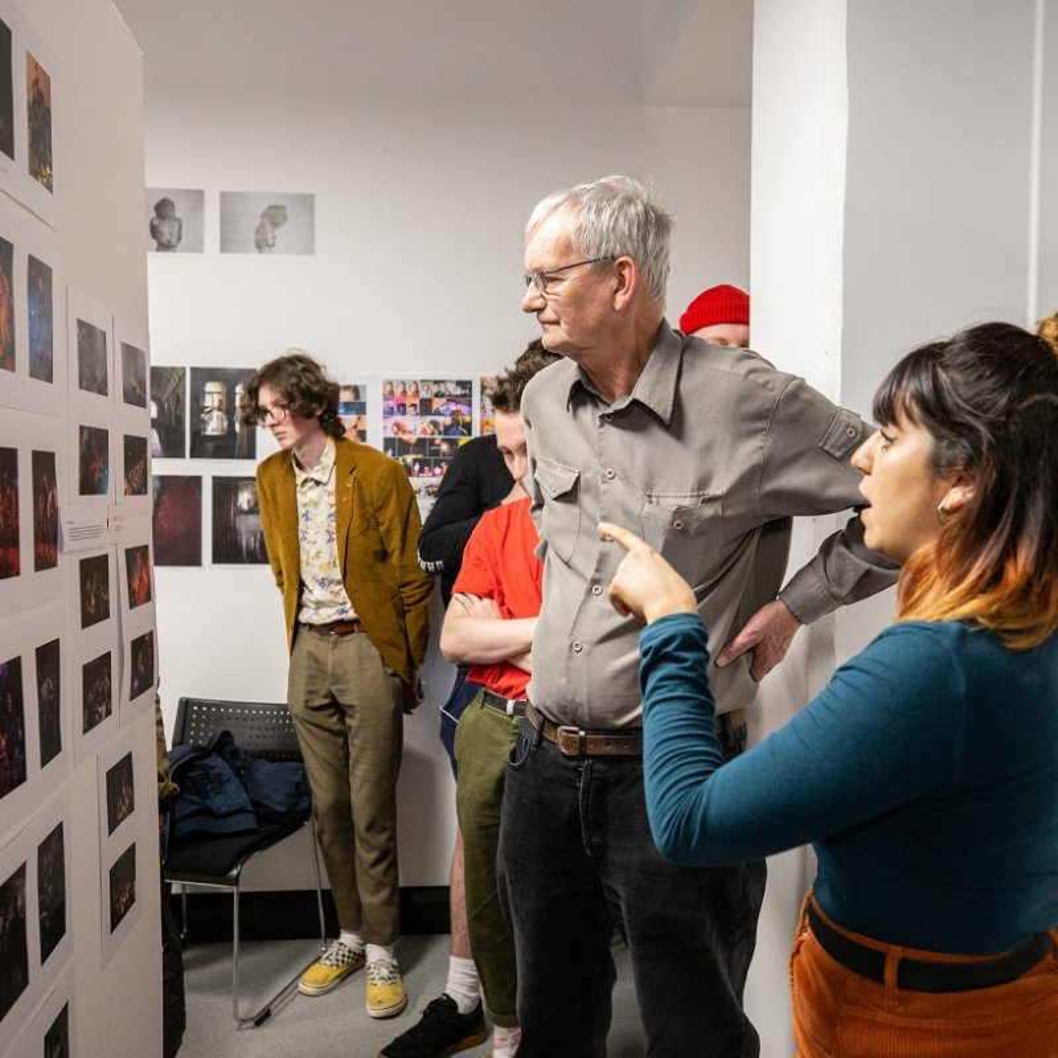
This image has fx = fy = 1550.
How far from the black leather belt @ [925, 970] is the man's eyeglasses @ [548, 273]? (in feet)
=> 3.9 feet.
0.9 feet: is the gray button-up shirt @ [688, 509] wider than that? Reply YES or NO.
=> YES.
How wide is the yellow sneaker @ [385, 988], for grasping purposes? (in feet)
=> 0.3 feet.
